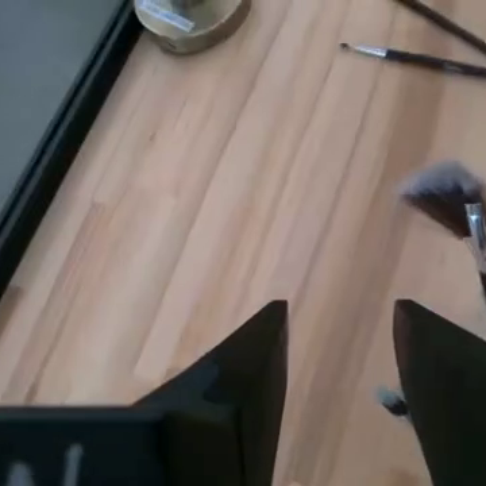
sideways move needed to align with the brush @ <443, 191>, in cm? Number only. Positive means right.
7.6
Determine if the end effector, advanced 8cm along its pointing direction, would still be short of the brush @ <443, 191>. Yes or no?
yes
